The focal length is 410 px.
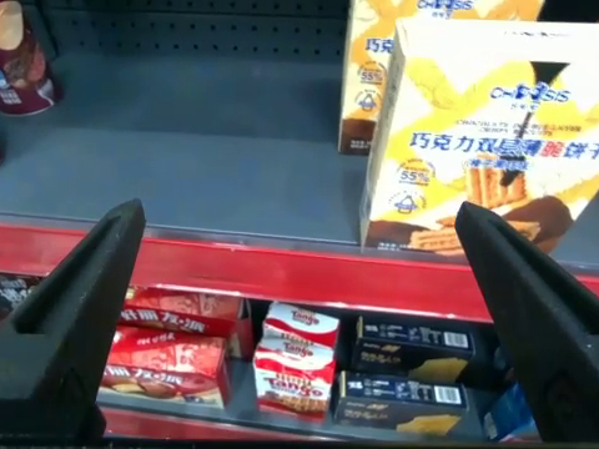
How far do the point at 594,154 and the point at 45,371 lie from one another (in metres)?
0.246

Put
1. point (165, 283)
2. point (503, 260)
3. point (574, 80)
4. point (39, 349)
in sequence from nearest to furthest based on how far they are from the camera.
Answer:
point (39, 349) < point (503, 260) < point (574, 80) < point (165, 283)

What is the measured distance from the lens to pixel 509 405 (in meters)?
0.538

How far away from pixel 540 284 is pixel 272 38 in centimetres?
45.0

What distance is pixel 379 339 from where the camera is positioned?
1.927 feet

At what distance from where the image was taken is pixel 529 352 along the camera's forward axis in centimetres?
9.0

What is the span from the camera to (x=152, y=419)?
23.74 inches

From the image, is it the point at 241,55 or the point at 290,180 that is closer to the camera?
the point at 290,180

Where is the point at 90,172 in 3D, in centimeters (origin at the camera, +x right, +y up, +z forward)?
(-17.9, 4.4, 33.7)

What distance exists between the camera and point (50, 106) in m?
0.409

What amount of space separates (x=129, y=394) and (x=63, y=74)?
1.511 ft

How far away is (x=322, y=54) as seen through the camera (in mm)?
478

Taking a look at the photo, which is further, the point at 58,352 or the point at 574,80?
the point at 574,80

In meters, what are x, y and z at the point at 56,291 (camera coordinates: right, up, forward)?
(-0.050, -0.014, 0.080)

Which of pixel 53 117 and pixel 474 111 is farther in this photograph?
pixel 53 117

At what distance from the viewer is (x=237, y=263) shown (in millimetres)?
287

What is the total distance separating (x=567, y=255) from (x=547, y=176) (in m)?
0.099

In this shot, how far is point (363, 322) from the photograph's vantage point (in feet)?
1.974

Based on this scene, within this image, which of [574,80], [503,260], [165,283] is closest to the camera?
[503,260]

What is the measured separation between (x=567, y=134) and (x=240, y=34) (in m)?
0.376

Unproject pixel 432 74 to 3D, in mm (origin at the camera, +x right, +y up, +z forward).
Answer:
(60, 68, 187)

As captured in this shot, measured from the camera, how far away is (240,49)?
48.0 centimetres

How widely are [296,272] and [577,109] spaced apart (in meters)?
0.182
